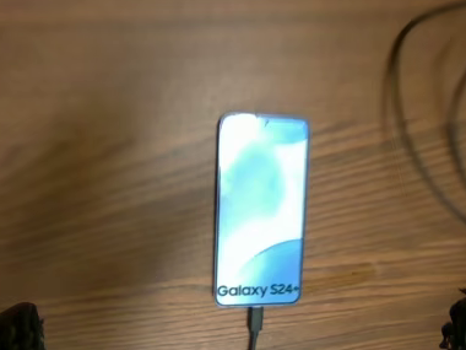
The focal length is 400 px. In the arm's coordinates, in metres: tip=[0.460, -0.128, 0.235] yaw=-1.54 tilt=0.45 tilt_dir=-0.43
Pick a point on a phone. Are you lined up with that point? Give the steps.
Phone: pixel (263, 140)
Where the gripper would land: (172, 209)
Gap right in the image ≈ 0.072 m
Gap up in the image ≈ 0.058 m
Image right, in the arm's axes = (cos(yaw), sin(yaw)) = (cos(-1.54), sin(-1.54)) = (0.031, -1.000)
Image up, in the arm's axes = (-sin(yaw), cos(yaw)) = (1.000, 0.031)
Move = gap right × image right + gap up × image up = 0.072 × (0.031, -1.000) + 0.058 × (1.000, 0.031) = (0.060, -0.070) m
Target = tip + move = (0.460, -0.128) + (0.060, -0.070) = (0.520, -0.198) m
Distance to move = √(0.060² + (-0.070)²) = 0.092 m
Lined up (within 0.02 m)? 0.092 ≥ 0.02, so no
